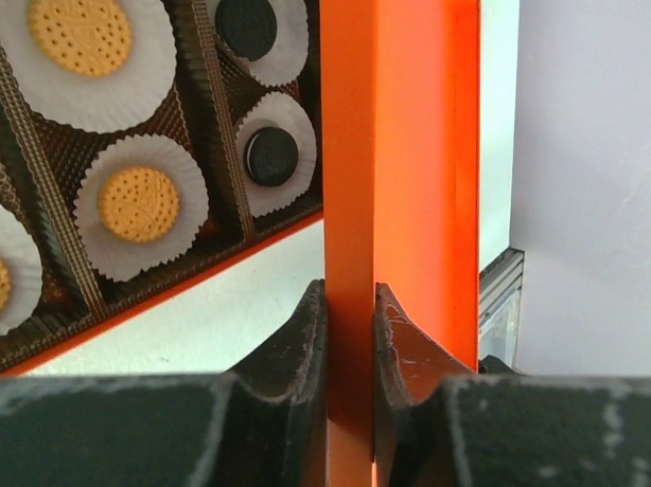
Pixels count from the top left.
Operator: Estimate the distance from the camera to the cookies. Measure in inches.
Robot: 11.1
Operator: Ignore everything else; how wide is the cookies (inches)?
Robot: 1.9
